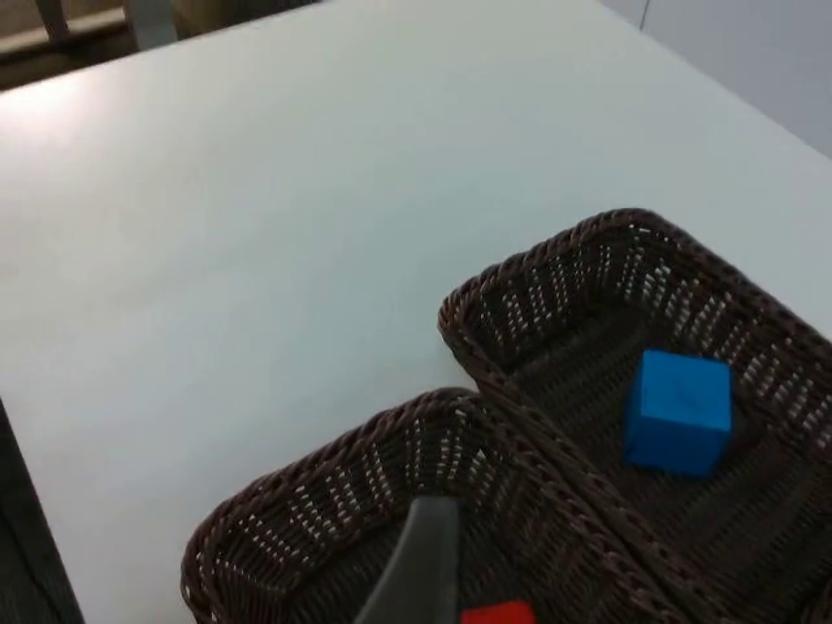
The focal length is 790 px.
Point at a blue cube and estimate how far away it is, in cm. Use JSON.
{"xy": [677, 429], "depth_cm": 44.4}
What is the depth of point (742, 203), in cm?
67.1
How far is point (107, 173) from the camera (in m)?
0.66
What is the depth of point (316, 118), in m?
0.72
